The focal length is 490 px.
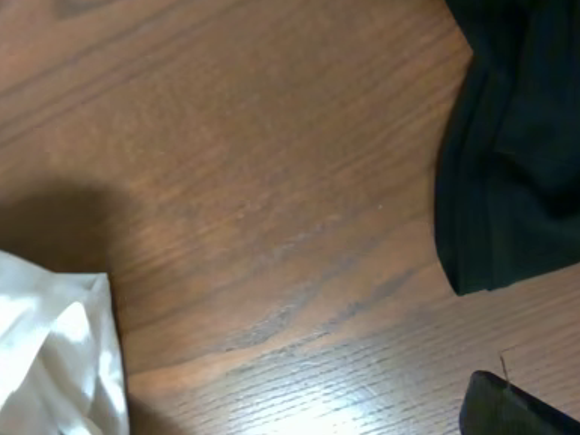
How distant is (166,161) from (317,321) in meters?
0.13

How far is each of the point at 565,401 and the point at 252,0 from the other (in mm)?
265

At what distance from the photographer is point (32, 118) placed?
0.30 metres

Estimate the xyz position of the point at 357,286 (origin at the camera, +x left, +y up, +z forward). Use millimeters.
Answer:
(-36, -38, 275)

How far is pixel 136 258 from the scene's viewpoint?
11.72 inches

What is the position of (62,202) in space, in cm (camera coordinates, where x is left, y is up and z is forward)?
(14.9, 1.0, 30.5)

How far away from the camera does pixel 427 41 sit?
10.29 inches

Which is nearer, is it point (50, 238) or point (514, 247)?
point (514, 247)

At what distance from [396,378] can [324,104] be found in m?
0.15

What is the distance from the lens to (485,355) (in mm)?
266

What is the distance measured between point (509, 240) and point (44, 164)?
27.4 cm

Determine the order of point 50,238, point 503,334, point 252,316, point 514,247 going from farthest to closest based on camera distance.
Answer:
point 50,238, point 252,316, point 503,334, point 514,247

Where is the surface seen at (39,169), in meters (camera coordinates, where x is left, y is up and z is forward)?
(0.166, 0.032, 0.306)

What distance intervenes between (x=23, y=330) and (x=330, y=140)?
20.2cm

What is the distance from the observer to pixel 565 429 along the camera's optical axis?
0.08 m

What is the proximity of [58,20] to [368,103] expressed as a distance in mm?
202

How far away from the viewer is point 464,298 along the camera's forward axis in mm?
266

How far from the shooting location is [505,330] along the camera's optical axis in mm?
263

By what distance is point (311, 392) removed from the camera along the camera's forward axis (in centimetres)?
28.3

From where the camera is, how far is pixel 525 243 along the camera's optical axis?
23.5cm

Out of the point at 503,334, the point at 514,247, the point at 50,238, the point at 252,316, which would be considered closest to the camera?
the point at 514,247

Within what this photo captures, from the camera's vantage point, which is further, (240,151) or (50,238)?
(50,238)

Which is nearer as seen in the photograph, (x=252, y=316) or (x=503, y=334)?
(x=503, y=334)
